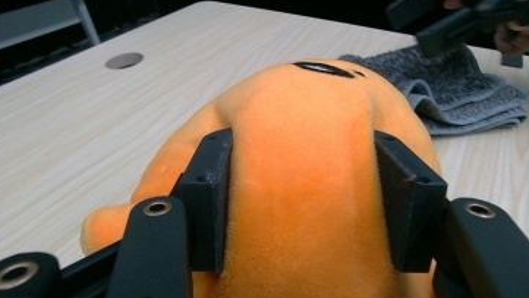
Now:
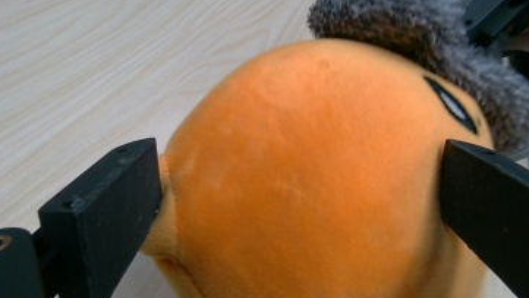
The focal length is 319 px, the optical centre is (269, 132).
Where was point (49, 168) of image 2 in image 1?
hidden
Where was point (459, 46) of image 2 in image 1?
moved
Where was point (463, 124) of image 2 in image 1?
moved
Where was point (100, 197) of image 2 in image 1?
on the gripper
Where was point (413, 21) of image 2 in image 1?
moved
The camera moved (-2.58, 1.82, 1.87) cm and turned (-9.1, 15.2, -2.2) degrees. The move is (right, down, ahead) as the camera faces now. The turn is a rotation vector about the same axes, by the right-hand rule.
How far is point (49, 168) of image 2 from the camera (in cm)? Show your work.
Same point in image 1: hidden, so can't triangulate
Depth by eye ≈ 17.3 cm
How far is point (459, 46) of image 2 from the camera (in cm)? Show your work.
Same point in image 1: it moved, so can't triangulate
Depth by eye ≈ 11.4 cm
